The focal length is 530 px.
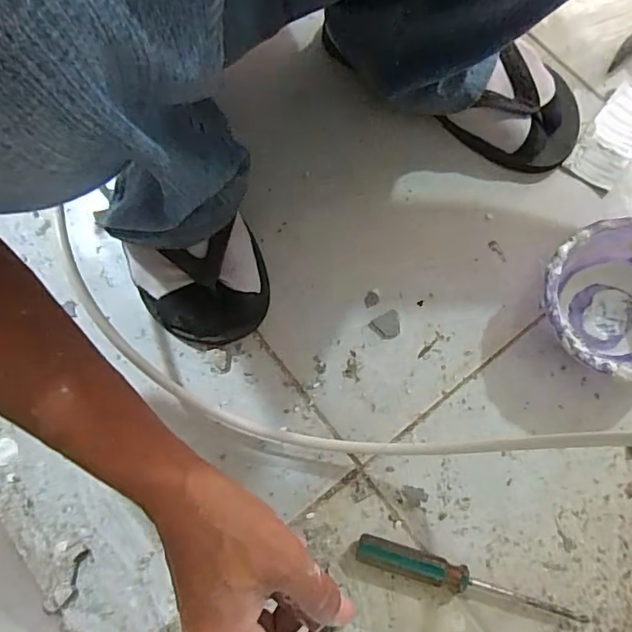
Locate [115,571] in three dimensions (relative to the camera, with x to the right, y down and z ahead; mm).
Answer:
(-158, 203, 428)

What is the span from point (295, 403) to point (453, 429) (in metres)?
0.135

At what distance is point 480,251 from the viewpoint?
1.566ft

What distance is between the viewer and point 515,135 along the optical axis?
1.552 feet

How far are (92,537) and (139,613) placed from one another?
0.234 ft

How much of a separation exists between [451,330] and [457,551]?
0.595 ft

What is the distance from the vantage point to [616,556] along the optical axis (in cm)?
39.3

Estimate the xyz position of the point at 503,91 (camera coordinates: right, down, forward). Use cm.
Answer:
(16.8, -20.0, 47.2)

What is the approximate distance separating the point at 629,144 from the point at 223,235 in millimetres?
388

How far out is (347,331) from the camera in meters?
0.468

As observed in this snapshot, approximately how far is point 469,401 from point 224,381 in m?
0.211

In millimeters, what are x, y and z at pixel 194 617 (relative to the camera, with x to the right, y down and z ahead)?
(-62, 154, 270)

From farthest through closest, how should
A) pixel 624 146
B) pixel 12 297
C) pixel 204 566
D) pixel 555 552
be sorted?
pixel 624 146 → pixel 555 552 → pixel 12 297 → pixel 204 566

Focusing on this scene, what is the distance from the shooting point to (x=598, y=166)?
48.7cm

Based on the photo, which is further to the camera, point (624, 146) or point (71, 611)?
point (624, 146)

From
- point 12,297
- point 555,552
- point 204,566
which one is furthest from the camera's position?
point 555,552

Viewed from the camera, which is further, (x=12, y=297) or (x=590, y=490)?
(x=590, y=490)

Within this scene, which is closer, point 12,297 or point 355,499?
point 12,297

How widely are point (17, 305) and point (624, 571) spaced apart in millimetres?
462

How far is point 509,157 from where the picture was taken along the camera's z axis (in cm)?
48.3

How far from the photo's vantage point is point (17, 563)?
0.429 m

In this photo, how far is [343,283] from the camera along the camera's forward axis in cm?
48.5

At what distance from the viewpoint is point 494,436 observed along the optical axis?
0.426m
